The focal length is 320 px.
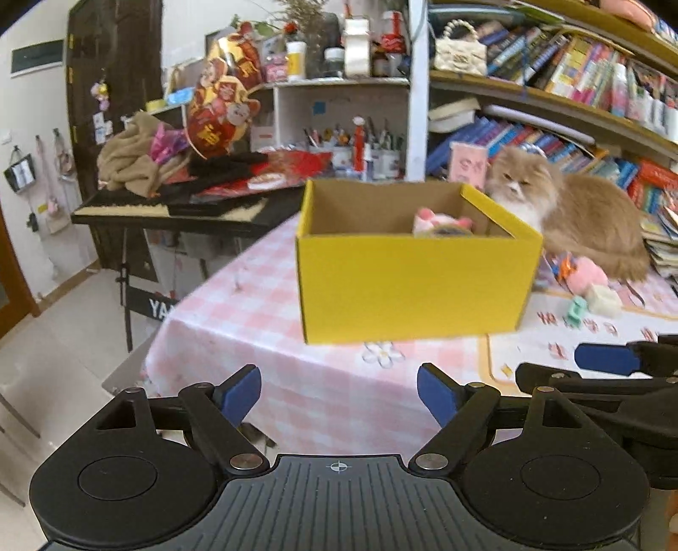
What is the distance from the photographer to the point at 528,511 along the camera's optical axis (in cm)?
4.0

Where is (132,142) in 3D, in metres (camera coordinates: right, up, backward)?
(-0.747, 0.537, -0.859)

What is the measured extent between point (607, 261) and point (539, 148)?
36.4 cm

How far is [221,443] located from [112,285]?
2329 mm

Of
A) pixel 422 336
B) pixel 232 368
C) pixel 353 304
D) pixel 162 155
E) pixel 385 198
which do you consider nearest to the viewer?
pixel 353 304

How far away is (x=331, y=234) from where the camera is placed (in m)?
0.468

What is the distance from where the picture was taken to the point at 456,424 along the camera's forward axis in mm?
74

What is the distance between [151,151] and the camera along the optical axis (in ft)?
2.845

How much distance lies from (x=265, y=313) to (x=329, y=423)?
146 millimetres

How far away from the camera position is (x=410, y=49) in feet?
1.836

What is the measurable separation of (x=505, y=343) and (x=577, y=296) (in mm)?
170

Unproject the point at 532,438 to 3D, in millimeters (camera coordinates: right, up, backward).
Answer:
(47, -36, -61)

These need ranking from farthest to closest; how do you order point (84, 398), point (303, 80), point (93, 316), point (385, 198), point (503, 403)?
1. point (93, 316)
2. point (84, 398)
3. point (303, 80)
4. point (385, 198)
5. point (503, 403)

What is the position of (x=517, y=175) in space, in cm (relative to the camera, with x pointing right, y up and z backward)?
(35.3, 23.4, -53.2)

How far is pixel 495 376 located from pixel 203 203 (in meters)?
0.611

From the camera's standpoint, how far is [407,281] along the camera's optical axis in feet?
0.908

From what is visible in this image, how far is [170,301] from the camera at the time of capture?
103.7 centimetres

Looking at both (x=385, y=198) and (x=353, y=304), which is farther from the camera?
(x=385, y=198)

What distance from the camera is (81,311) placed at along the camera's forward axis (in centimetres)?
155.1

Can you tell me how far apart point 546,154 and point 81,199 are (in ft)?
8.865

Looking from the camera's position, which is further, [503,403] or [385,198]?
[385,198]

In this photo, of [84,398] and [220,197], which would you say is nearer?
[220,197]

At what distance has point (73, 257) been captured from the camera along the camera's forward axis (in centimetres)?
176.5
